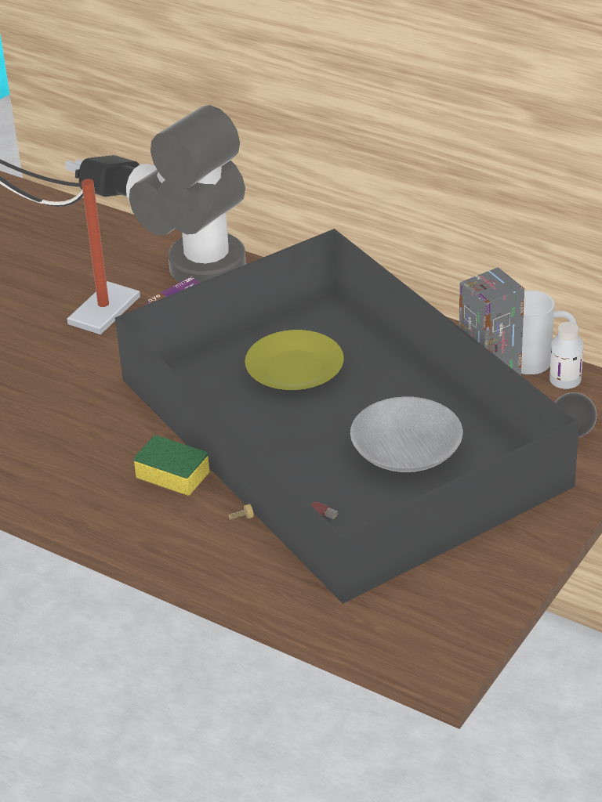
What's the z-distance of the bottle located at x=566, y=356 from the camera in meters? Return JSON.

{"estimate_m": 2.82}

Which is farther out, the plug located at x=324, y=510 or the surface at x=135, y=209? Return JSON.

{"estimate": "surface at x=135, y=209"}

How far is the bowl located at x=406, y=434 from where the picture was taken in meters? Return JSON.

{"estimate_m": 2.78}

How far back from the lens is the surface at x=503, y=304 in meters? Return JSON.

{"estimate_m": 2.74}

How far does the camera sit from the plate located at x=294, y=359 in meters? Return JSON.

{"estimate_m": 2.93}

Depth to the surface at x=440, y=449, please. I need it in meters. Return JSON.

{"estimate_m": 2.74}

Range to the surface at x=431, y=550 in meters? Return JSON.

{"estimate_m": 2.57}

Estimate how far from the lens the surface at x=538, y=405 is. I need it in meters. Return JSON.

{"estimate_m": 2.68}

